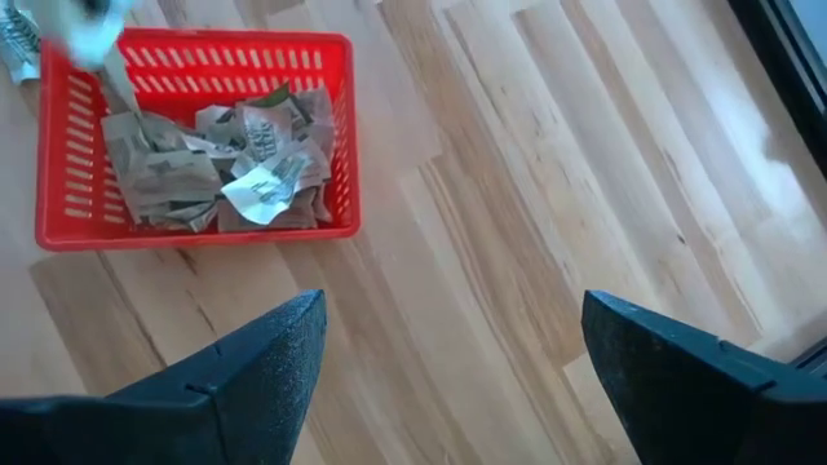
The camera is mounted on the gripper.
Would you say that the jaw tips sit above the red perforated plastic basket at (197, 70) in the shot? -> No
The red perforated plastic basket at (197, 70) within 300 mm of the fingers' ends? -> Yes
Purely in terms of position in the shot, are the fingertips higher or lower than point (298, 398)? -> Higher
